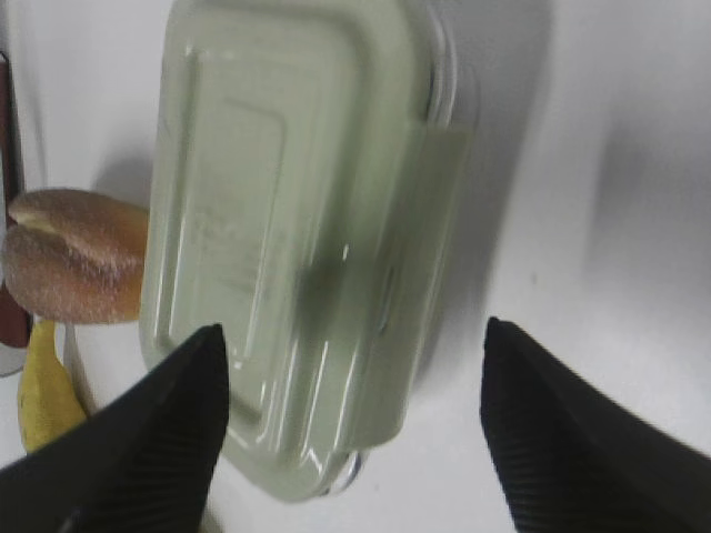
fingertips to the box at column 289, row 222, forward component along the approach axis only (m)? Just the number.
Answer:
0.043
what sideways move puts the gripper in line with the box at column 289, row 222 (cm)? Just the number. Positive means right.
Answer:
-1.7
